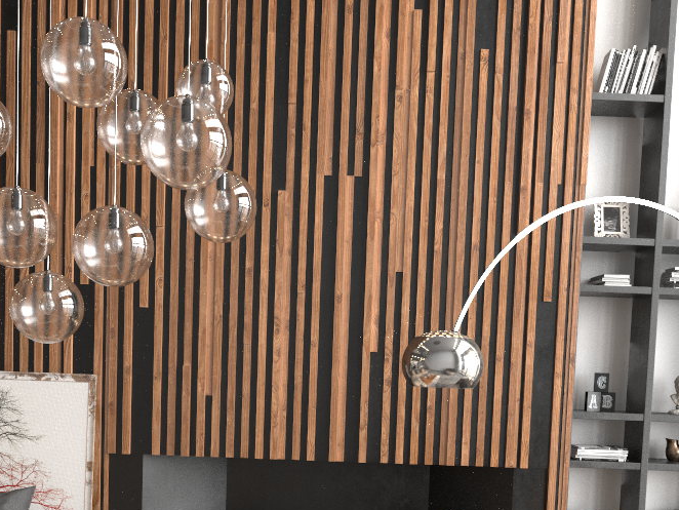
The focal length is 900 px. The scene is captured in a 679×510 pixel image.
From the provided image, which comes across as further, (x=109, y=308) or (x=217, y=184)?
(x=109, y=308)

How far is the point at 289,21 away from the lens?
5324mm

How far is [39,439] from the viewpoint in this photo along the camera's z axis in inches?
196

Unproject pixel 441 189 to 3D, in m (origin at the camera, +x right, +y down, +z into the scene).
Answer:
(0.57, -0.36, 5.20)

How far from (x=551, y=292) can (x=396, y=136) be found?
1.23 m

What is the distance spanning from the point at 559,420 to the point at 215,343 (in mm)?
2017

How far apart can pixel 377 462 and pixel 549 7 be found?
8.83ft

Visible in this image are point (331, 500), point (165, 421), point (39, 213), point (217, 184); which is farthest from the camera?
point (331, 500)

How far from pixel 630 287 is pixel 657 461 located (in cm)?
107

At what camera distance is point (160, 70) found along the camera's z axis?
17.2ft

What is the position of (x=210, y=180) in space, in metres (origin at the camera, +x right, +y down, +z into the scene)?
(-0.34, -0.19, 2.43)

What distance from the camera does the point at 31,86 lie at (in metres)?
5.27

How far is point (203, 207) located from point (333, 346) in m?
2.25

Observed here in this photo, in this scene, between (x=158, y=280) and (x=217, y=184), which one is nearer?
(x=217, y=184)

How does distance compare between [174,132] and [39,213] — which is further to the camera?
[39,213]

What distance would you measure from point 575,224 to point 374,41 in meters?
1.51

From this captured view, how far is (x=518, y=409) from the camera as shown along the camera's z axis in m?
5.08

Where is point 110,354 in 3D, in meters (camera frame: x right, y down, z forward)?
(-1.30, 0.56, 5.08)

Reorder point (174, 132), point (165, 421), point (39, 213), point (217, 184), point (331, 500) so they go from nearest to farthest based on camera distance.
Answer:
1. point (174, 132)
2. point (39, 213)
3. point (217, 184)
4. point (165, 421)
5. point (331, 500)

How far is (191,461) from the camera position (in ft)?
17.3

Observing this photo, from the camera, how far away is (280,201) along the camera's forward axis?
518 cm

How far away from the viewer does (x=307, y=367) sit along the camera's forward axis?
5.10m

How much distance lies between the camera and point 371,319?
5129mm
